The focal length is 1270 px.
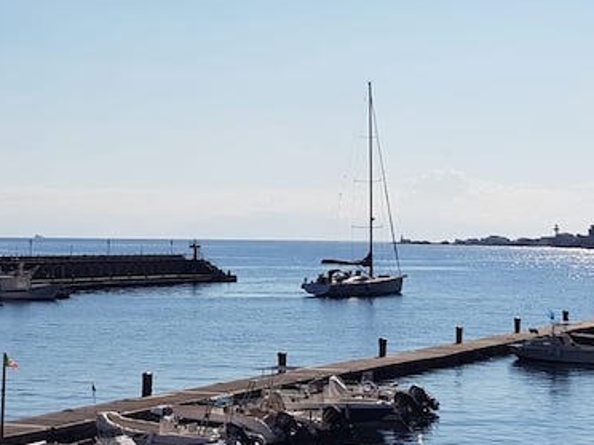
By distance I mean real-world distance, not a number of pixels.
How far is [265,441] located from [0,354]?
38884mm

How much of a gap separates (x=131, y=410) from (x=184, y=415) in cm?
352

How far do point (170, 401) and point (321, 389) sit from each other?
6.24m

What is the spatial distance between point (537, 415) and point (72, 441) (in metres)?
21.6

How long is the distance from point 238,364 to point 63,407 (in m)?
19.4

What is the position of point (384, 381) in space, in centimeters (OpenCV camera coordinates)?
(432, 791, 6266)

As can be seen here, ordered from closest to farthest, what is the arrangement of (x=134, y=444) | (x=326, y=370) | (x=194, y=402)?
(x=134, y=444) < (x=194, y=402) < (x=326, y=370)

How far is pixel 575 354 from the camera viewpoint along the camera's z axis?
73.7m

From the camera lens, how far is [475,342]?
79105 mm

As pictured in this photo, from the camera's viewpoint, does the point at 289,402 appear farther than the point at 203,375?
No

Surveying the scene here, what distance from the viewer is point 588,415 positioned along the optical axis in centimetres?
5504

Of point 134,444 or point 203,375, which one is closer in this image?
point 134,444

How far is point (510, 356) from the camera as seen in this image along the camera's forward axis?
7816cm

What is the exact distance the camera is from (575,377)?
69.4 meters

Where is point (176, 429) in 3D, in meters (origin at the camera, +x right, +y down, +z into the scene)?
(-3.69, 6.42, 39.70)

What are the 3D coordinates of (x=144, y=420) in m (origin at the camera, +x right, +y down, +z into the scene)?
(-5.25, 6.88, 44.74)

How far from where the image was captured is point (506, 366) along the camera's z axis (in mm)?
73481

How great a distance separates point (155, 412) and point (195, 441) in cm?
671

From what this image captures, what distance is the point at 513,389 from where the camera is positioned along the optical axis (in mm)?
63004

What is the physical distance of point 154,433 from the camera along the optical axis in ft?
129

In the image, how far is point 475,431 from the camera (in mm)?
49640

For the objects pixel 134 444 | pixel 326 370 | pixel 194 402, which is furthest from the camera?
pixel 326 370

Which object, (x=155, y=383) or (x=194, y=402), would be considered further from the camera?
(x=155, y=383)
